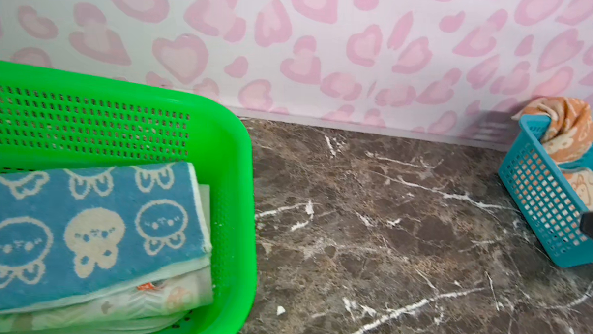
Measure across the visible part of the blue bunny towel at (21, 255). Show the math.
Physical size ≈ 12.3 cm
Opposite edges: (8, 174), (30, 310)
Size in the image = √((30 - 8)² + (310 - 174)²) = 138 px
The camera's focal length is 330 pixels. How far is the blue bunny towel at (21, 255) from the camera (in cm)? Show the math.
Depth = focal length · physical size / size in the image = 330 · 12.3 / 138 = 29.4 cm
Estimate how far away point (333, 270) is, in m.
0.425
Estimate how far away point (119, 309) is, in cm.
30.3
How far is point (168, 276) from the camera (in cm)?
32.2
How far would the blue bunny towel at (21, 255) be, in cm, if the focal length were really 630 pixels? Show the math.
Depth = focal length · physical size / size in the image = 630 · 12.3 / 138 = 56.2 cm
